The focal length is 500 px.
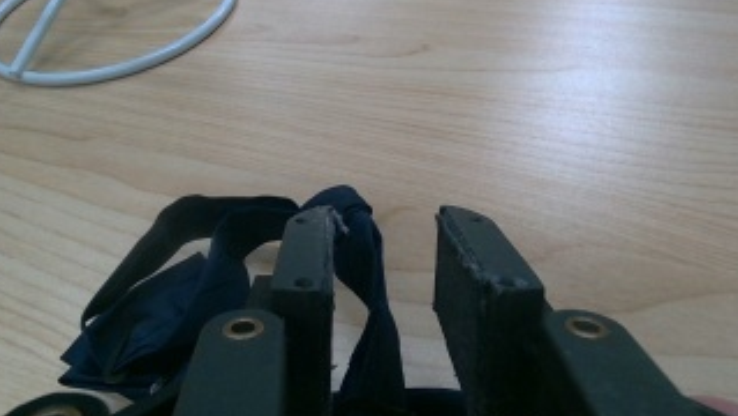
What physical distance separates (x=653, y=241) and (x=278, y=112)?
0.472 feet

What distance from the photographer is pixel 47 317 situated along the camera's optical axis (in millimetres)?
150

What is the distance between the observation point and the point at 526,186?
0.579 feet

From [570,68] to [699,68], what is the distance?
2.04 inches

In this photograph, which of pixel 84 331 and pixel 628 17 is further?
pixel 628 17

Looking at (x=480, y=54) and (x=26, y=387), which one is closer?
(x=26, y=387)

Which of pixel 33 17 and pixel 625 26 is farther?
pixel 33 17

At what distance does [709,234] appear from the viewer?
16.0 centimetres

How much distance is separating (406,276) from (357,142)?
63 mm

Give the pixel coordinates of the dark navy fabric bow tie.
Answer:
(207, 294)

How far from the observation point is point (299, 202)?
0.177 m

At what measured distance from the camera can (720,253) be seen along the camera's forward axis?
0.511ft

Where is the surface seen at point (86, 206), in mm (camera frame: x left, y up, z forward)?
(103, 0, 179)

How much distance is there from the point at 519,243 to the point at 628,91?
9.3 cm

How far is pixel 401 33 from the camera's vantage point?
242mm

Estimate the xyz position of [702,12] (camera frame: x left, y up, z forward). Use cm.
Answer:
(-15.4, 9.1, 24.2)

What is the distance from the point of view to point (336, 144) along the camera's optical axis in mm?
194

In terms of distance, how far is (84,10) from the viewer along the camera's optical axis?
0.274m
